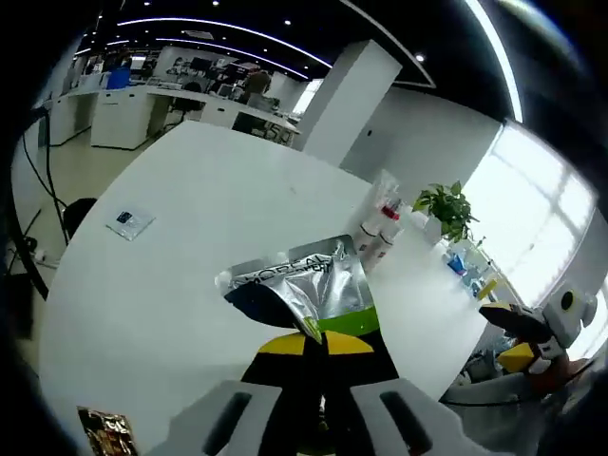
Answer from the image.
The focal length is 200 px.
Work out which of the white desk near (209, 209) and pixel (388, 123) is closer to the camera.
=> white desk near (209, 209)
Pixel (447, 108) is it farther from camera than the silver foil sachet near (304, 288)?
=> Yes
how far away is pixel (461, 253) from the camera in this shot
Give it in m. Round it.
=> 0.89
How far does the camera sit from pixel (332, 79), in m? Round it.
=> 2.15
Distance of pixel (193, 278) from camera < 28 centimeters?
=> Yes
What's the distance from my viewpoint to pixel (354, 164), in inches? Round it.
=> 135
